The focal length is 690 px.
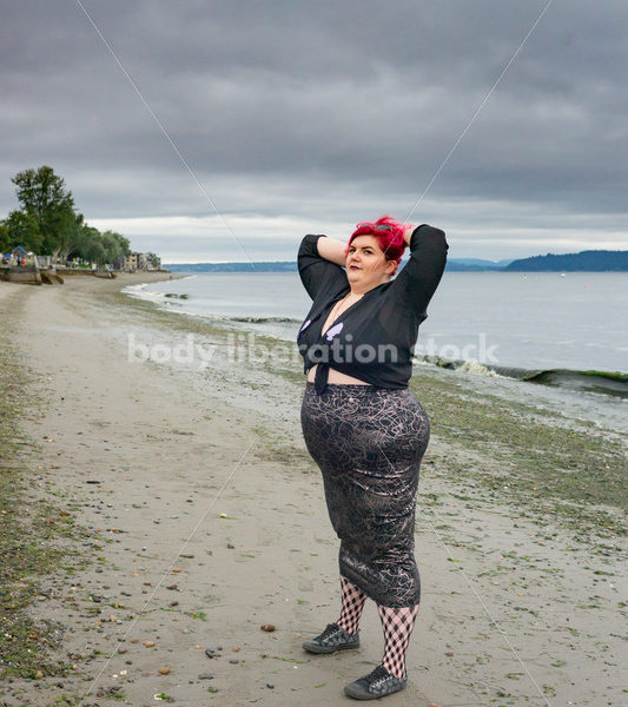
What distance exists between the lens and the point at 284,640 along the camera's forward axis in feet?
14.5

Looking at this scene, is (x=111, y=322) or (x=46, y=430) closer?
(x=46, y=430)

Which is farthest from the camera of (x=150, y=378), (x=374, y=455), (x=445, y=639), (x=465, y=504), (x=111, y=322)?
(x=111, y=322)

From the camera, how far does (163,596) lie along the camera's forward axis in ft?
15.8

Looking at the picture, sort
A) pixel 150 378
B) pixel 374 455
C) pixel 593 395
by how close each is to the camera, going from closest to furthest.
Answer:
pixel 374 455 → pixel 150 378 → pixel 593 395

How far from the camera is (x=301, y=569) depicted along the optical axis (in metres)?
5.60

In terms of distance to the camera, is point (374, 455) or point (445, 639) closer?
point (374, 455)

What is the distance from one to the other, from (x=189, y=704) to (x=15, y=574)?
1.83 m

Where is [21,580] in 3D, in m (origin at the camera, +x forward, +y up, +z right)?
(4.68, -1.53, -1.97)

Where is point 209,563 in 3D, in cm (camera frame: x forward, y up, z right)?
(549, -166, -83)

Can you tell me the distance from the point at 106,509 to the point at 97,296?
4806 centimetres

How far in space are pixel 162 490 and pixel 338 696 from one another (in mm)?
3830

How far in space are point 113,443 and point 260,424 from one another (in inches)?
121

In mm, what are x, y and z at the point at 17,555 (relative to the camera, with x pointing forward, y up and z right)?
(5051, -1469, -2159)

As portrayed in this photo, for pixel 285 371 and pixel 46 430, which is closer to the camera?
pixel 46 430

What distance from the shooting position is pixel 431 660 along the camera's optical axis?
14.2 ft

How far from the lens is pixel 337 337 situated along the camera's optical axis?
3.76 metres

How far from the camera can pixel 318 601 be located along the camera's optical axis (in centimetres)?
506

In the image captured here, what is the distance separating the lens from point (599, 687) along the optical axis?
420 centimetres

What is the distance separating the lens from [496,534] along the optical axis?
6.98 m

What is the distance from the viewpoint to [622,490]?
31.2 ft

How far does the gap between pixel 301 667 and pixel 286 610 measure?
0.78 meters

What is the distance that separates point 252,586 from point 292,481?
9.93 feet
